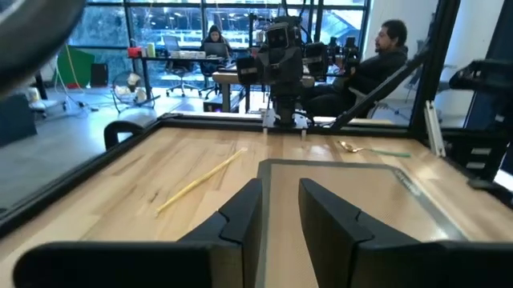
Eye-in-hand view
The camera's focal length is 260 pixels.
Lateral offset, tool tip to the thin yellow utensil near <203, 178> in inches?
4.6 to the left

Tell me whether the jaws would still fall short of the thin yellow utensil near <203, 178> once pushed 30 inches along their axis.
no

